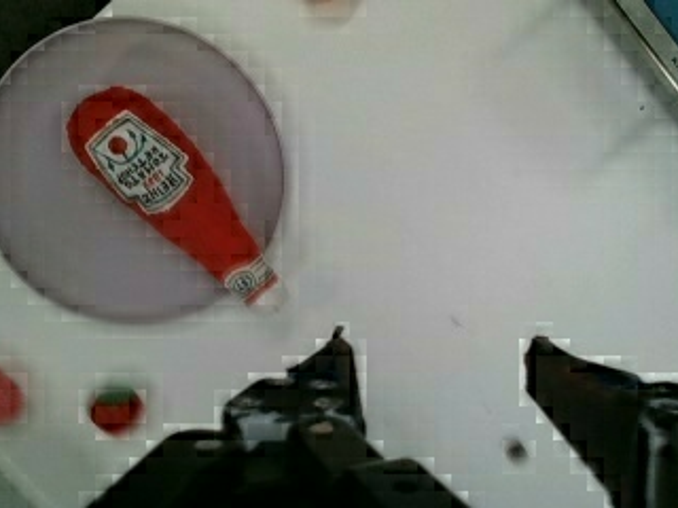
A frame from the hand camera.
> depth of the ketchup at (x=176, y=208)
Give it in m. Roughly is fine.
Its depth is about 0.49 m.
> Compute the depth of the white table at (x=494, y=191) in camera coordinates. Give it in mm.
The white table at (x=494, y=191) sits about 537 mm away.
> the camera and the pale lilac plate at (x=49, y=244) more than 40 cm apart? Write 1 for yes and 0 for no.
1
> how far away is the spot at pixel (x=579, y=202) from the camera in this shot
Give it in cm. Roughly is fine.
It's about 54 cm away.
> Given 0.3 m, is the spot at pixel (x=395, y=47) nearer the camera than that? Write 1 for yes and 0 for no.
0
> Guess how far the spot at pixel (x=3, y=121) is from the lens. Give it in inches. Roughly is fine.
I'd say 20 in.
